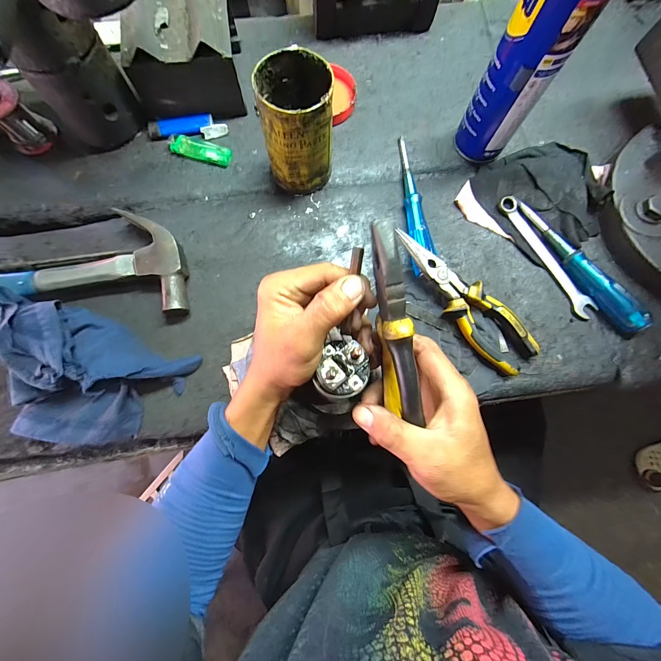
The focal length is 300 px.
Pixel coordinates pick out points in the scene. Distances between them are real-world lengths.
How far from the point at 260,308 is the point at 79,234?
0.990 ft

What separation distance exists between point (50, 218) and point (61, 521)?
1.133 metres

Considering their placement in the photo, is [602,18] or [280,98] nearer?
[280,98]

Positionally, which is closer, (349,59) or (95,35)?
(95,35)

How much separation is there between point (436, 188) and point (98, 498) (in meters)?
1.396

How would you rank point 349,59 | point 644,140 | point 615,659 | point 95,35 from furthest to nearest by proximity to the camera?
point 349,59 > point 644,140 > point 95,35 > point 615,659

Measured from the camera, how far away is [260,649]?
24.4 centimetres

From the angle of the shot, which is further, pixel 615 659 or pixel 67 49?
pixel 67 49

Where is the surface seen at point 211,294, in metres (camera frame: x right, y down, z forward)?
(-0.141, -0.042, 0.361)

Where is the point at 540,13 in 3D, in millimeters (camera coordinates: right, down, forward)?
(174, -262, 251)

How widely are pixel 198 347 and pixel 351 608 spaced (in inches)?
11.59

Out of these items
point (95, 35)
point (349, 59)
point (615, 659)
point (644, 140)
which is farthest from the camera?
point (349, 59)

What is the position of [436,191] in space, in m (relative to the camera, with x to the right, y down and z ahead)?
(0.138, -0.180, 0.393)

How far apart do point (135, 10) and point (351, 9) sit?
0.879 feet

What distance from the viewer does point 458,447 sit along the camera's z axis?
21.3 cm

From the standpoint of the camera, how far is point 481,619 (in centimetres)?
25.3

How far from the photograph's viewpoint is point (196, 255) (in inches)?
14.43

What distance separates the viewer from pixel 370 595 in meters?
0.290

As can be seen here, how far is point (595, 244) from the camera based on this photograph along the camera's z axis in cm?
36.8

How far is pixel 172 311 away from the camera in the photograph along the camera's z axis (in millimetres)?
340

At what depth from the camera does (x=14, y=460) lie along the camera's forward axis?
33.0 cm

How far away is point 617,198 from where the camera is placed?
35.0cm

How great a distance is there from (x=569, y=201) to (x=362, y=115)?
0.281 metres
